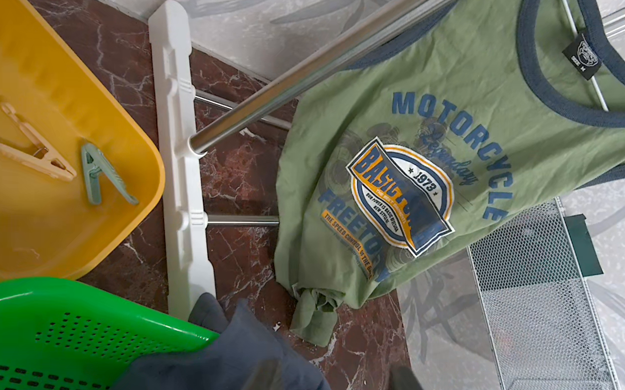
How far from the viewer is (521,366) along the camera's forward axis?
2.065 feet

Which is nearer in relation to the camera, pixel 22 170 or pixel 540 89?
pixel 22 170

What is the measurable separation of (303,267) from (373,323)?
272 millimetres

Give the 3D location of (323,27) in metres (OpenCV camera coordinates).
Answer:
(0.021, -0.262, 0.560)

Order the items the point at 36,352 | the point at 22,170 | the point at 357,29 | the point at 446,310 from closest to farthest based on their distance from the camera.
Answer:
1. the point at 357,29
2. the point at 36,352
3. the point at 22,170
4. the point at 446,310

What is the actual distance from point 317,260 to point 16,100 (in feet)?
1.210

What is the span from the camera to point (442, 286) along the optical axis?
2.640 feet

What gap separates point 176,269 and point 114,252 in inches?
2.43

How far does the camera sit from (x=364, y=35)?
0.256 m

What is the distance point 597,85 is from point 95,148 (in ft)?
1.734

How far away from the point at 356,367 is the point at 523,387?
345 mm

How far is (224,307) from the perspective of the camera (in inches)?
17.32

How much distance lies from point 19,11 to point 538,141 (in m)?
0.523

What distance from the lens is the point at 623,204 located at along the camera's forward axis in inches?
23.78

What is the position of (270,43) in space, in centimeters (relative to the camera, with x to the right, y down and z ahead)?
(-6.7, -23.9, 57.1)

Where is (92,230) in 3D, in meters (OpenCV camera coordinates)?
(-0.211, 0.032, 0.342)

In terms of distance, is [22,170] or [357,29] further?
[22,170]

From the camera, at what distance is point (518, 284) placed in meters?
0.624

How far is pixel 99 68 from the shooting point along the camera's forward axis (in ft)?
1.310

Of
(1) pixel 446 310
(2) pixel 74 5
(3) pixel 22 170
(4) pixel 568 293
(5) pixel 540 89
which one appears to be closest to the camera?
(3) pixel 22 170

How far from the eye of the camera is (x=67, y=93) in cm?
33.8

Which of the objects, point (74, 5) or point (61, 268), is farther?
point (74, 5)

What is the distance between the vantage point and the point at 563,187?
368 millimetres
